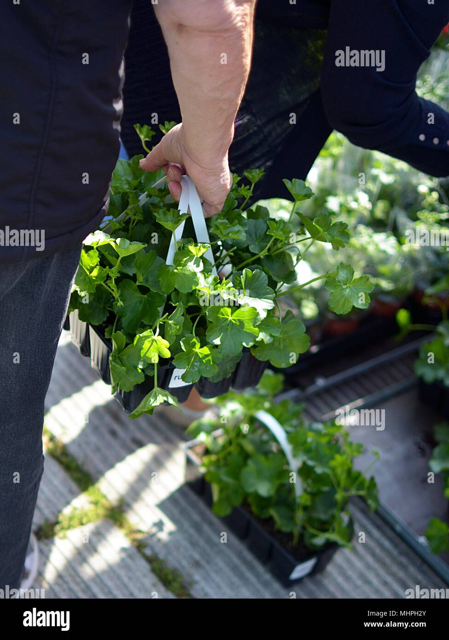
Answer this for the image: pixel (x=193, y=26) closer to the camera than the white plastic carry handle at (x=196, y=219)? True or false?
true

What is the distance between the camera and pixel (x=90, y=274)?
1.38 m

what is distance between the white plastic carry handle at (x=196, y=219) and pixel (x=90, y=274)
0.16 m

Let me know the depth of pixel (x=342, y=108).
1.54 m

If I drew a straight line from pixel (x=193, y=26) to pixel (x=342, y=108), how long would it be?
0.39 m

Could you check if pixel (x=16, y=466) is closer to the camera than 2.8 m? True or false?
true

